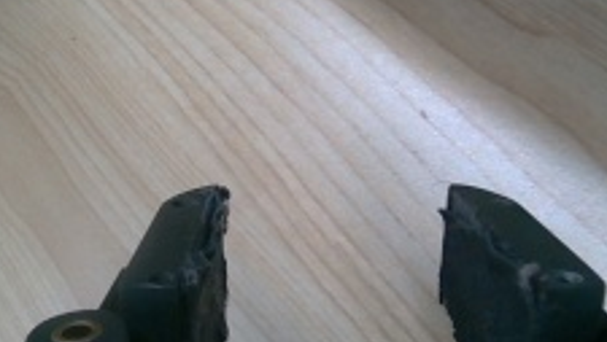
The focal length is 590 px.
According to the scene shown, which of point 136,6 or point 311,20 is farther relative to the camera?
point 136,6

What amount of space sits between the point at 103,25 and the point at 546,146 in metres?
0.143

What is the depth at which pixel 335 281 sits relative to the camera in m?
0.143

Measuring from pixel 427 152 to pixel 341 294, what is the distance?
41 mm

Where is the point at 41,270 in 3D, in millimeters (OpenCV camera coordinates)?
(-79, 30, 173)

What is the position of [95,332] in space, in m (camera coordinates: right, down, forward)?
(-0.025, 0.020, 0.069)

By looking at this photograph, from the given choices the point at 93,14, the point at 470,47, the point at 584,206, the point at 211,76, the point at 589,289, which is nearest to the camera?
the point at 589,289

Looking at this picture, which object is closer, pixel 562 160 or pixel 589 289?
pixel 589 289

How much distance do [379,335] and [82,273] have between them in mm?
89

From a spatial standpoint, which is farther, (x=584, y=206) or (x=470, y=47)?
(x=470, y=47)

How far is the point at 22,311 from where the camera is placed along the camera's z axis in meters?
0.171

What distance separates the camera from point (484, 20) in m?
0.152

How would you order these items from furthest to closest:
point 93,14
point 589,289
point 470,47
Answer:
1. point 93,14
2. point 470,47
3. point 589,289

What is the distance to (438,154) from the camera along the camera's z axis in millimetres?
145

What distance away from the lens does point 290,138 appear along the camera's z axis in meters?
0.160

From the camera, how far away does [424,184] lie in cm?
14.4

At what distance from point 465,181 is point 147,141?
93 millimetres

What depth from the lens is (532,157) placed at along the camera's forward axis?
0.137 m

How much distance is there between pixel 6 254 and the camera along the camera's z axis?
0.591 ft

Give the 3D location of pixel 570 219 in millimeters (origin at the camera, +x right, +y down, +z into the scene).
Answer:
(59, 11, 131)

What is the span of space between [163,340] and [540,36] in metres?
0.119

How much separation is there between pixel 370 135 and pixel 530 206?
0.042m

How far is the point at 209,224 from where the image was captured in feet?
0.300
